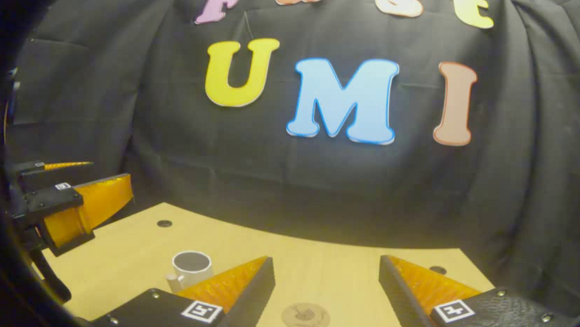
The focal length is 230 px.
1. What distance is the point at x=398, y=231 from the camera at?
64.7 cm.
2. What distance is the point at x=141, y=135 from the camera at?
95.6 cm.
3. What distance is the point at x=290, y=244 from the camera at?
62.8 cm.
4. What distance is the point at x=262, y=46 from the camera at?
76.6 cm.
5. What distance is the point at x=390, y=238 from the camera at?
65.7 cm.
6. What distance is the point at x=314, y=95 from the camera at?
71.4 cm.
